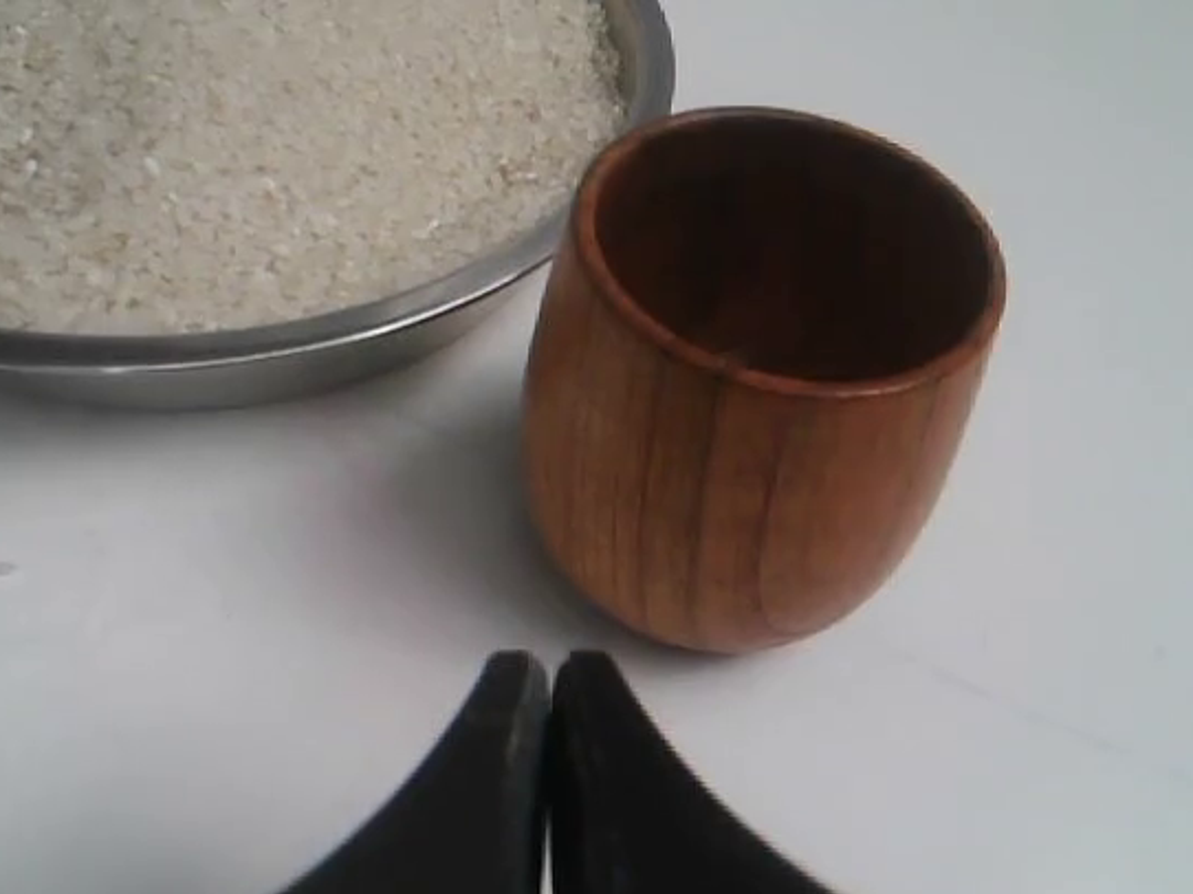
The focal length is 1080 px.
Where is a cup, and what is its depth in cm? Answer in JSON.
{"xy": [756, 463], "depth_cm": 15.5}
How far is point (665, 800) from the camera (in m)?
0.087
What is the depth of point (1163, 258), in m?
0.294
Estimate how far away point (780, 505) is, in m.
0.160
